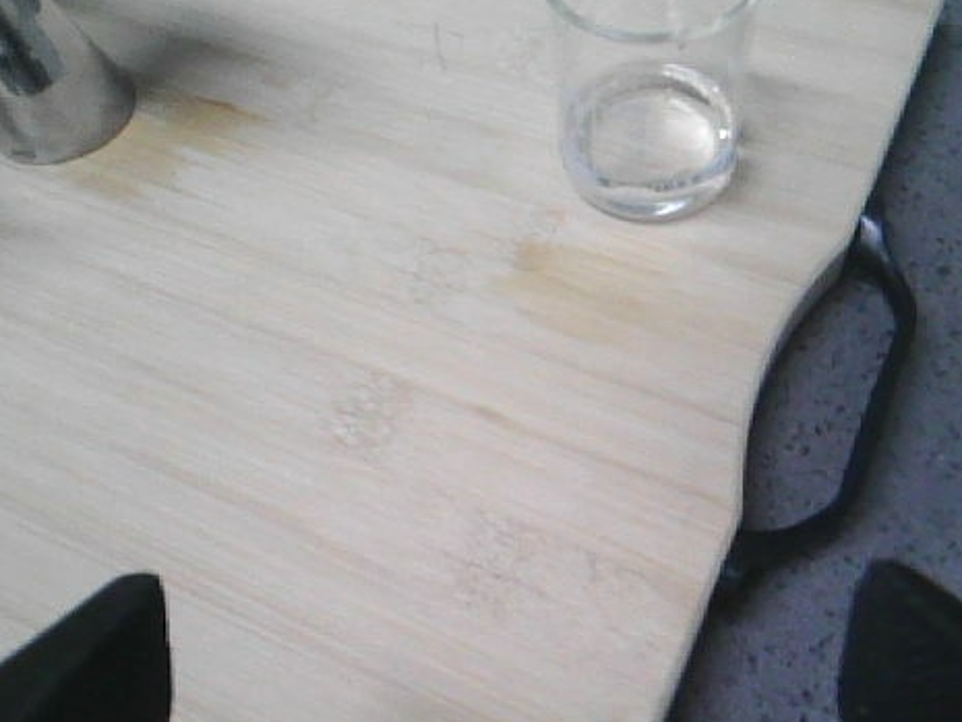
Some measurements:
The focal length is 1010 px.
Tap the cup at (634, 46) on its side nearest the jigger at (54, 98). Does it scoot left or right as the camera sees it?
right

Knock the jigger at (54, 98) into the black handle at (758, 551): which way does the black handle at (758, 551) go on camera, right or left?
right

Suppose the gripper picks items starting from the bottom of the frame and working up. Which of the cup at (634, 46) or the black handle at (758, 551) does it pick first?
the black handle

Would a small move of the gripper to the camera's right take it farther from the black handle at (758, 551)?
no

